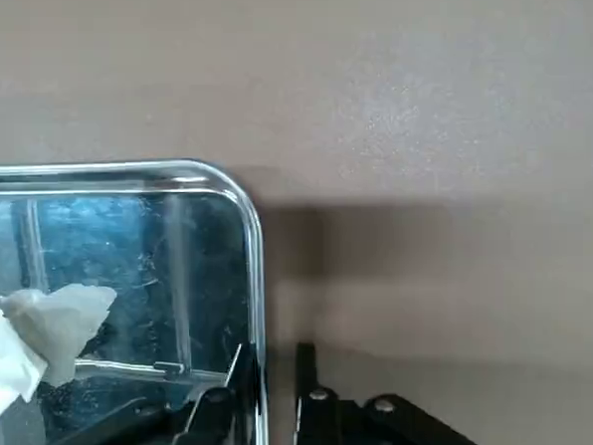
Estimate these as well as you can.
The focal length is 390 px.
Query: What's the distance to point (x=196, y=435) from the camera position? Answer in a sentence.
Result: Seen from the camera, point (x=196, y=435) lies at a depth of 3.3 inches.
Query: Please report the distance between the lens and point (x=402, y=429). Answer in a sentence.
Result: Along the camera's viewing axis, point (x=402, y=429) is 3.6 inches out.
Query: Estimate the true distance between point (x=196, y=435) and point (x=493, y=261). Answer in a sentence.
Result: Point (x=493, y=261) lies at a distance from point (x=196, y=435) of about 4.3 inches.
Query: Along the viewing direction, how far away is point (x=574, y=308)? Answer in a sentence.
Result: From where the picture was taken, point (x=574, y=308) is about 5.1 inches away.
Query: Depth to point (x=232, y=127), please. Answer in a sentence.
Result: Looking through the camera, point (x=232, y=127) is about 5.8 inches away.
